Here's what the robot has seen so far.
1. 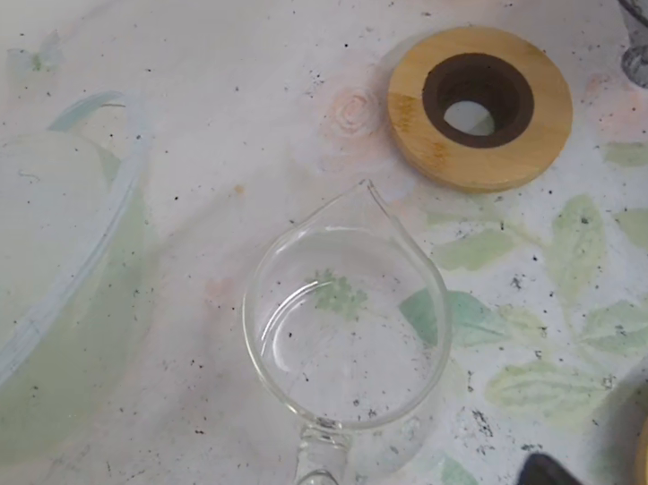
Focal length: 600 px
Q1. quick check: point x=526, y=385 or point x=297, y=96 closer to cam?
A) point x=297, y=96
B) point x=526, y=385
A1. B

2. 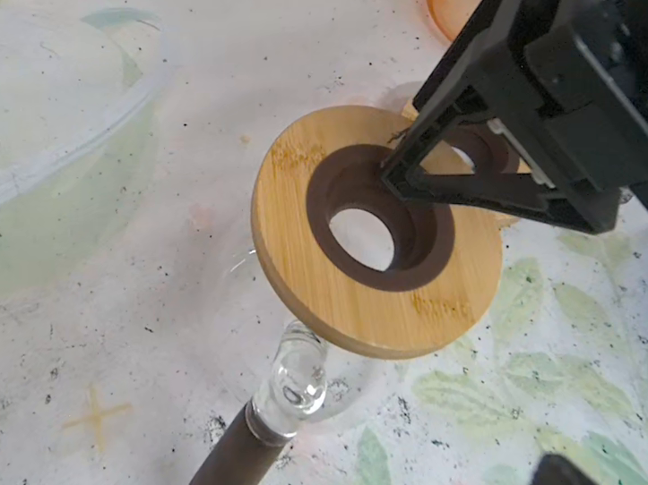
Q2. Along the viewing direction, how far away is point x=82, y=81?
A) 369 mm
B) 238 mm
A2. A

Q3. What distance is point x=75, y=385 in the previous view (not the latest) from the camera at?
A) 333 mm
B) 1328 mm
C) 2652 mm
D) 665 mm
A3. A

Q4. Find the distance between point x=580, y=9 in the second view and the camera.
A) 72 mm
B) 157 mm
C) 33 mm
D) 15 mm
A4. B

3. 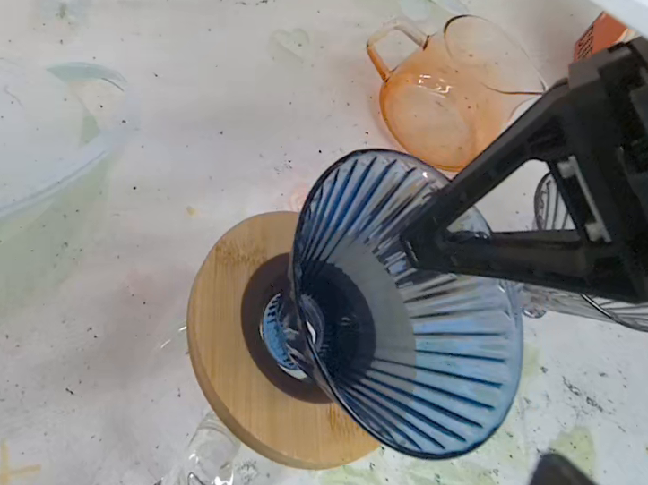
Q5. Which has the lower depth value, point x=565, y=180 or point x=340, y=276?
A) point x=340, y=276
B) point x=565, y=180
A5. B

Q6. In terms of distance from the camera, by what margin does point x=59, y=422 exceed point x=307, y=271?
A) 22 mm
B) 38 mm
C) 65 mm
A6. C

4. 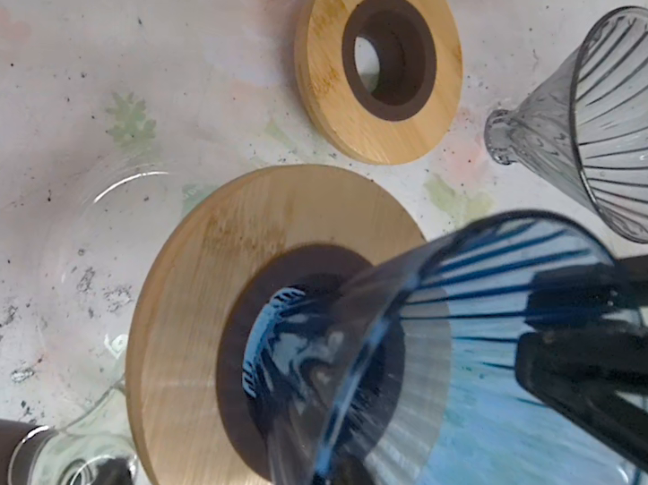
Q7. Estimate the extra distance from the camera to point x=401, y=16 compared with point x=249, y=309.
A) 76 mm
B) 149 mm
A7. B

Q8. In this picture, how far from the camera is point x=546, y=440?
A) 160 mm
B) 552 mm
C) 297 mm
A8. A

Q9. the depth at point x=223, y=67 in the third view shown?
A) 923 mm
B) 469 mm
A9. B

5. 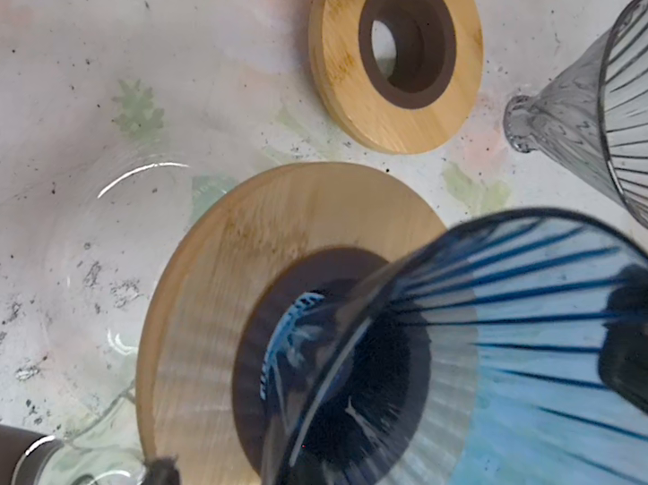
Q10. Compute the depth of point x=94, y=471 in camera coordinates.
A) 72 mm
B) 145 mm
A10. B

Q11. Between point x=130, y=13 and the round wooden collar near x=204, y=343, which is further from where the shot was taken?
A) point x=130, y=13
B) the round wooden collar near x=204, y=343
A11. A

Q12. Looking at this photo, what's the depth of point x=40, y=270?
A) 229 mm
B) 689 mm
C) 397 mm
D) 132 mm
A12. A

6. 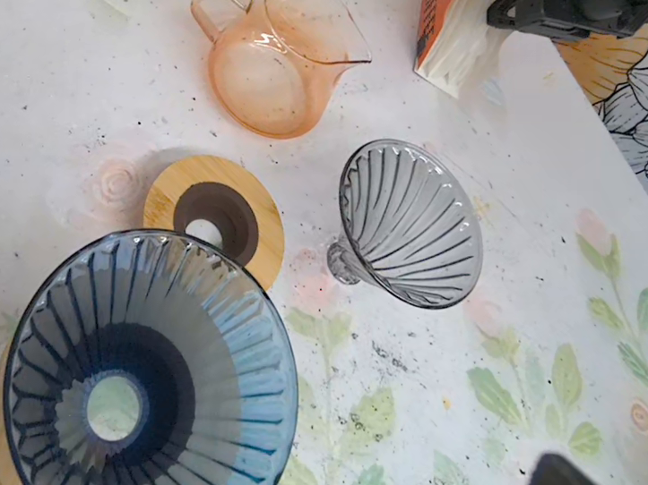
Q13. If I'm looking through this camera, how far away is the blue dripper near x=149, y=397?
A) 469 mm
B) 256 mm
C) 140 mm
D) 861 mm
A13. B

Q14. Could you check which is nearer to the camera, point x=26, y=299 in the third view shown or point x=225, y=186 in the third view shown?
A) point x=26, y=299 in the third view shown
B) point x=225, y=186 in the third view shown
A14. A

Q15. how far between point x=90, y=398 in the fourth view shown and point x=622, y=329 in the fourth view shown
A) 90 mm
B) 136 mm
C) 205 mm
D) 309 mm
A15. C

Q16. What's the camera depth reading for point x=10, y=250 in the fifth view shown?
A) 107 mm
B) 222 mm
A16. B

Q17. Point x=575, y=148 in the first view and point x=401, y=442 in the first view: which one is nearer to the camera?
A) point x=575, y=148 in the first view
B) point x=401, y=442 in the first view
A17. B

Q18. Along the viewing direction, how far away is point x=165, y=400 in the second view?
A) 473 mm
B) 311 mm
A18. B

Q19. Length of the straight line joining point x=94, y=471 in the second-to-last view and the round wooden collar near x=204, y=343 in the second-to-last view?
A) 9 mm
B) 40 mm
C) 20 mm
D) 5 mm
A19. B

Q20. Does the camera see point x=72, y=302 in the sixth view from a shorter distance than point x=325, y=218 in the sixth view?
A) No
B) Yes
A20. B

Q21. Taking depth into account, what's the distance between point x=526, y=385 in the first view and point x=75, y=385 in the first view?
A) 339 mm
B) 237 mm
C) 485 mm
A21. B

